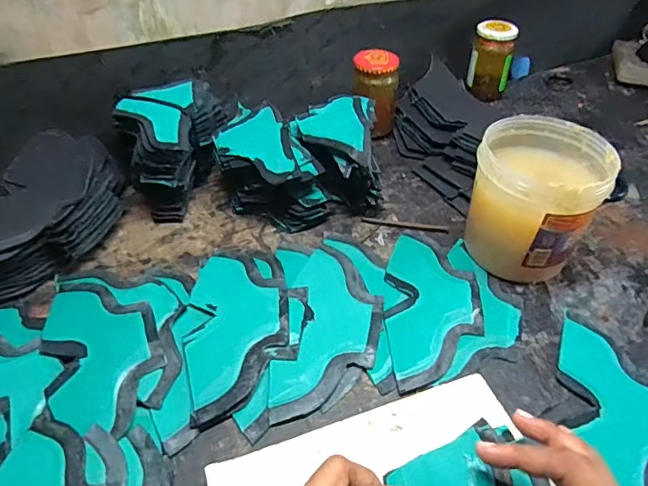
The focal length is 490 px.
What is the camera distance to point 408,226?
0.56 meters

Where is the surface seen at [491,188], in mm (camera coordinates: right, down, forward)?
(157, -50, 453)

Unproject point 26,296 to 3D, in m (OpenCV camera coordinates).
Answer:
(-0.289, 0.052, 0.491)

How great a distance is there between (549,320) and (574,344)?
1.26 inches

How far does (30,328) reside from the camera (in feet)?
1.50

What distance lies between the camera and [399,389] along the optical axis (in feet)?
1.35

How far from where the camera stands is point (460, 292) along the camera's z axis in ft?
1.58

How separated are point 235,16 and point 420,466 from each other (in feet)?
1.78

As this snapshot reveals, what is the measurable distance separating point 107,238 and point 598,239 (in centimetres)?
54.7

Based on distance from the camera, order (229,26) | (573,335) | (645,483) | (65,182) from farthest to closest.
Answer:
(229,26) > (65,182) > (573,335) > (645,483)

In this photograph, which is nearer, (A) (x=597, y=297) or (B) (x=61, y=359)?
(B) (x=61, y=359)

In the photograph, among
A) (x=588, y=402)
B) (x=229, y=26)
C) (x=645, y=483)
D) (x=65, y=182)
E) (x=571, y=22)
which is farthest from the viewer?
(x=571, y=22)

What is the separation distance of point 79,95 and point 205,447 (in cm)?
42.1

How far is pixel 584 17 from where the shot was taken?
0.87 meters

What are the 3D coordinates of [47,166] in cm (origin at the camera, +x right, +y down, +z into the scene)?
(-29.4, -8.2, 53.4)

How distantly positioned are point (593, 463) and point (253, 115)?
482 millimetres

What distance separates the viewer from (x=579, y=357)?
430mm

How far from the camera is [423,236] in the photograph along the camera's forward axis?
0.55 m

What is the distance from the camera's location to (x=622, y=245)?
0.54 meters

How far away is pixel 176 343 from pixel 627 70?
861 mm

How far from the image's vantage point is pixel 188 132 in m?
0.54

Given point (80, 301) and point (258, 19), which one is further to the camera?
point (258, 19)

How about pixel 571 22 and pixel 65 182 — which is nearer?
pixel 65 182
